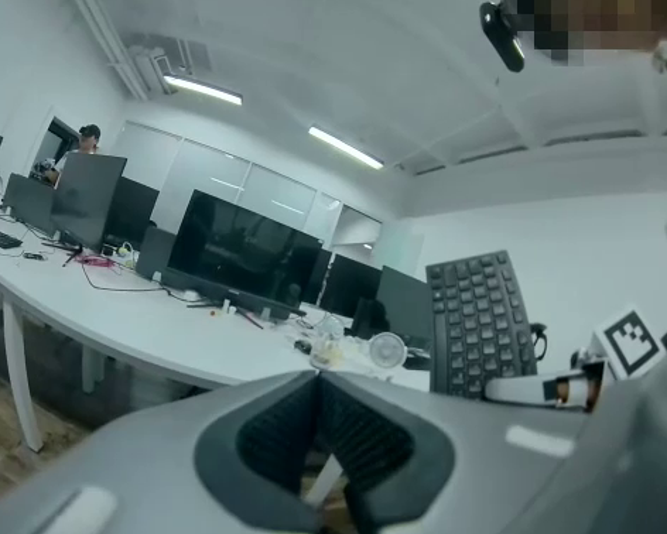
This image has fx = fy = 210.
[INFO] the surface at column 397, row 208 observed depth: 430 cm
[INFO] farther from lens, the surface at column 379, row 219 or the surface at column 407, row 343: the surface at column 379, row 219
[INFO] the surface at column 133, row 216 depth value: 101 cm
